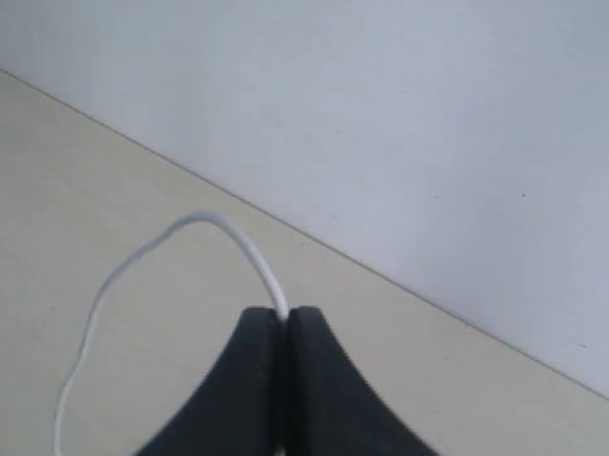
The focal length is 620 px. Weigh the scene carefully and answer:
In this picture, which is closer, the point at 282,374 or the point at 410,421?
the point at 282,374

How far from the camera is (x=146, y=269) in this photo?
0.633 m

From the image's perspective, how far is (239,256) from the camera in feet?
2.157

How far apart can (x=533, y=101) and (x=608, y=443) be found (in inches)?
11.71

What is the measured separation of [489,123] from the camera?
48.5 centimetres

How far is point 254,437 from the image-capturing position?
0.076 metres

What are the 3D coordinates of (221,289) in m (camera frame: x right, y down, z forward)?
(-0.083, 0.061, 0.624)

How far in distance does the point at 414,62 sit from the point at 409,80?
17 mm

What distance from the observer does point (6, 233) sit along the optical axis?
0.649 m

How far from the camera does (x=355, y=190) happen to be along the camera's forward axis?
606mm

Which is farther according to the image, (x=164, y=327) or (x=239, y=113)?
(x=239, y=113)

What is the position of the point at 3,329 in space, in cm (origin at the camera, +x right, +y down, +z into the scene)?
(-27.2, 9.2, 56.7)

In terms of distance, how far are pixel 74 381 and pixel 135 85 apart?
1.127 ft

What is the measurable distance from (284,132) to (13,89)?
44.6 cm

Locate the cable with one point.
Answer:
(199, 217)

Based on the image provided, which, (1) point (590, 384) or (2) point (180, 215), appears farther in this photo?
(2) point (180, 215)

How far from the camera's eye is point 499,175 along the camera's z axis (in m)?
0.507

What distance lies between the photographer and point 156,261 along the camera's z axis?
641 millimetres
